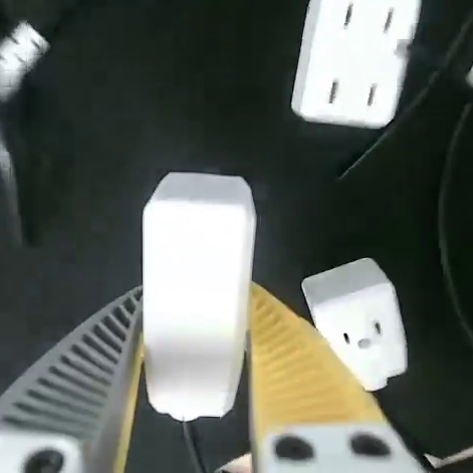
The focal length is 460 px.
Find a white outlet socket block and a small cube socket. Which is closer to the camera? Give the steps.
White outlet socket block: at (196, 333), depth: about 10.3 cm
Small cube socket: at (357, 317), depth: about 17.1 cm
Depths: 10.3 < 17.1
Answer: white outlet socket block
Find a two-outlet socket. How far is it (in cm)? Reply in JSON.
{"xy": [355, 56], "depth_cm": 13.9}
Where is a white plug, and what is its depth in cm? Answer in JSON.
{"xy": [5, 73], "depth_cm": 15.3}
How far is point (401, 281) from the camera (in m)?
0.188
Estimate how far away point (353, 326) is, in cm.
17.2
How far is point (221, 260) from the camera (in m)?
0.096
